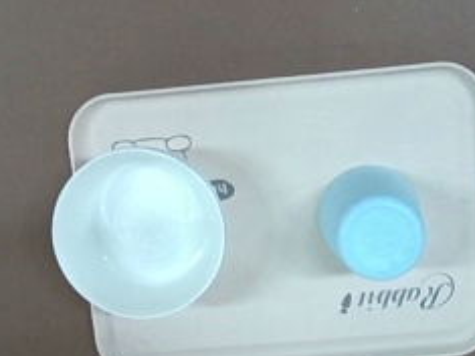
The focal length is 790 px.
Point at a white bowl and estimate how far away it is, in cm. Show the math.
Pixel: (136, 217)
Endpoints: (53, 234), (223, 234)
Size in pixels = 223 - 53 = 170 px
Physical size ≈ 11.8 cm
Distance from the camera = focal length × physical size / size in pixels = 790 × 11.8 / 170 = 54.8 cm
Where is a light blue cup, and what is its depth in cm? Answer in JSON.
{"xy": [368, 211], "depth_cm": 49.5}
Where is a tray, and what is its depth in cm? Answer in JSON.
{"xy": [269, 140], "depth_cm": 57.8}
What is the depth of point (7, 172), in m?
0.59
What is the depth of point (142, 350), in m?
0.61
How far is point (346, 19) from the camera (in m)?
0.56
